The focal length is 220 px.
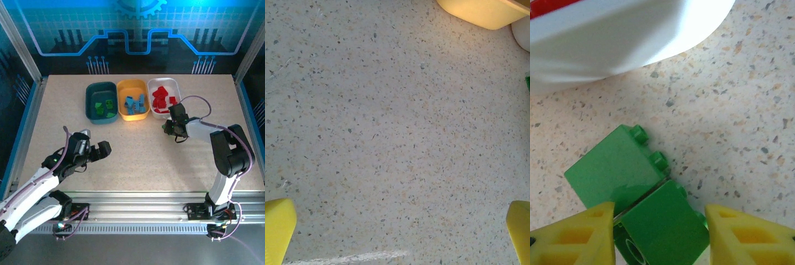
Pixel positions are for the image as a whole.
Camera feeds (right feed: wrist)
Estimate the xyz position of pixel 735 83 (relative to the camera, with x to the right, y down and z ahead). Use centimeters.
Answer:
(3.5, -2.4, 10.6)

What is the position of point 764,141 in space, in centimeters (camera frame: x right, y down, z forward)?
(4.8, 0.4, 10.2)

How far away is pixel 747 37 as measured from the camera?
106 mm

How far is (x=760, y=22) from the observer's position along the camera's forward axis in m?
0.10

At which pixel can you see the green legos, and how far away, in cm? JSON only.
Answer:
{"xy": [614, 166], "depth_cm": 9.8}

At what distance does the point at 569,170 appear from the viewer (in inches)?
4.02

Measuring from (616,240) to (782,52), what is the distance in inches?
4.44

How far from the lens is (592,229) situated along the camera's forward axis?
0.226ft

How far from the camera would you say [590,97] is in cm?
11.8

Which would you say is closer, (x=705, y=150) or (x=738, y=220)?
(x=738, y=220)

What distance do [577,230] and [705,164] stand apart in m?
0.06

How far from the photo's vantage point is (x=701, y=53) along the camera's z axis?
10.9cm

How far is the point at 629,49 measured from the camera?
0.08m

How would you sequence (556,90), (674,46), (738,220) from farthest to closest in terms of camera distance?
1. (556,90)
2. (674,46)
3. (738,220)

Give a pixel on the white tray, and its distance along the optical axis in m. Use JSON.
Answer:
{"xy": [592, 50], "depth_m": 0.067}

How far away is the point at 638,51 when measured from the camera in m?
0.08

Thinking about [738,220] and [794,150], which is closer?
[738,220]

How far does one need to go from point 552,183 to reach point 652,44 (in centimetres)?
9.4

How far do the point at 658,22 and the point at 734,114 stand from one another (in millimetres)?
60
